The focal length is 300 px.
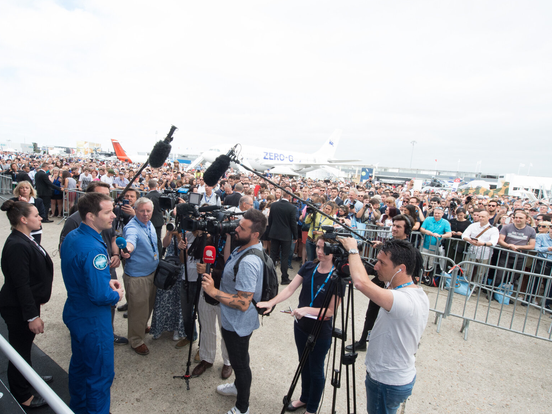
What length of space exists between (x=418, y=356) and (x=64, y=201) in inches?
433

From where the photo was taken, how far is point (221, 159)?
111 inches

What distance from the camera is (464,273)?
5.23 metres

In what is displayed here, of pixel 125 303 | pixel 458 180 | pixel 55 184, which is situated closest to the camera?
pixel 125 303

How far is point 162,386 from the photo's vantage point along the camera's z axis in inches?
119

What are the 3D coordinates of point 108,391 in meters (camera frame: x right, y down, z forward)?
(-1.32, 1.45, 2.29)

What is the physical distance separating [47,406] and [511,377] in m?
5.01

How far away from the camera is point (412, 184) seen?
1563cm

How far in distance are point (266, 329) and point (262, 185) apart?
21.7 ft

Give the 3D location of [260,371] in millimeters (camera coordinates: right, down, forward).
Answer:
(-178, 1858, 3407)

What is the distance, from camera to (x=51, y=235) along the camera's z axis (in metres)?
7.90

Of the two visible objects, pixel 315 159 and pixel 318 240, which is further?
pixel 315 159

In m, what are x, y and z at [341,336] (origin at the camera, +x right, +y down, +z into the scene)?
(0.49, 0.99, 2.34)

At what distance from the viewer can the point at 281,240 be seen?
596 centimetres

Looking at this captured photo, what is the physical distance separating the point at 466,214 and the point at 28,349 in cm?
844

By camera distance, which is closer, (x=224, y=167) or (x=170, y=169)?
(x=224, y=167)

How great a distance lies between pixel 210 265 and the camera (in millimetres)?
2598

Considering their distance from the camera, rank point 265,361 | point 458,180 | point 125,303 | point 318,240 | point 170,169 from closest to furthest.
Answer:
point 318,240 → point 265,361 → point 125,303 → point 170,169 → point 458,180

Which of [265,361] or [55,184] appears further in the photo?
[55,184]

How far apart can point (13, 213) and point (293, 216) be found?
4279mm

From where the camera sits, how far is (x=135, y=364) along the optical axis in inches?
130

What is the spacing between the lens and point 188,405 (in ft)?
9.21

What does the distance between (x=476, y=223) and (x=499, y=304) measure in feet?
5.23
